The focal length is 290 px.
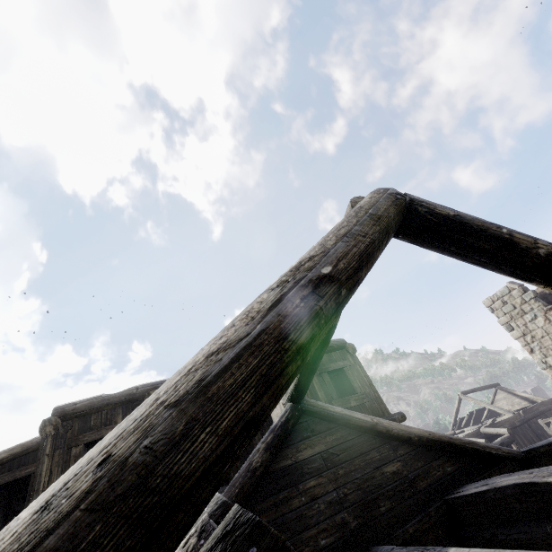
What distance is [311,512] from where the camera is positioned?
482 centimetres

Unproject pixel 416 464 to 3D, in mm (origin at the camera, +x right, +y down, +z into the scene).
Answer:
(2783, 3752, 5715)

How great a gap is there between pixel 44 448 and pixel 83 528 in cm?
802

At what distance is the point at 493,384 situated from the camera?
102 feet

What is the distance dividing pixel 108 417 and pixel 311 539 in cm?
543

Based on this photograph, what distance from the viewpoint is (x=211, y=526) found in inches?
75.7

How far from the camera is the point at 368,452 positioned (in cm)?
569

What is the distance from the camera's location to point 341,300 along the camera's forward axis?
1700 mm

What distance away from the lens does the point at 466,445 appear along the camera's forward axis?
5997 mm

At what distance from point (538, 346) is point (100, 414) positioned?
18749mm

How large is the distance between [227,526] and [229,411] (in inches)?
16.4

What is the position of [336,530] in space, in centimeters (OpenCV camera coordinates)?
(98, 415, 472)

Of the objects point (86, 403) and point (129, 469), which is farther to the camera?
point (86, 403)

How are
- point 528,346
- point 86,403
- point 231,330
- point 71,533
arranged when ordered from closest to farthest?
1. point 71,533
2. point 231,330
3. point 86,403
4. point 528,346

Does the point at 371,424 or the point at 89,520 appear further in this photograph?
the point at 371,424

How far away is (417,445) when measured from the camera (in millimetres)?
5950

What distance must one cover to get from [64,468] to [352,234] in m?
8.10

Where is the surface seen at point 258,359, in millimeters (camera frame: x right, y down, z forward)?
(-70, 348, 1194)

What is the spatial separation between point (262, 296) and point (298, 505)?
5.04m

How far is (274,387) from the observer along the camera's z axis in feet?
4.01

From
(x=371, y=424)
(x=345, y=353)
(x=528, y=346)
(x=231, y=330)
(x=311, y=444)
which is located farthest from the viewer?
(x=528, y=346)

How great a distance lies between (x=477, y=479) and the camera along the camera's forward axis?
5583 mm

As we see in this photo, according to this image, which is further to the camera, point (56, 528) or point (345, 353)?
point (345, 353)
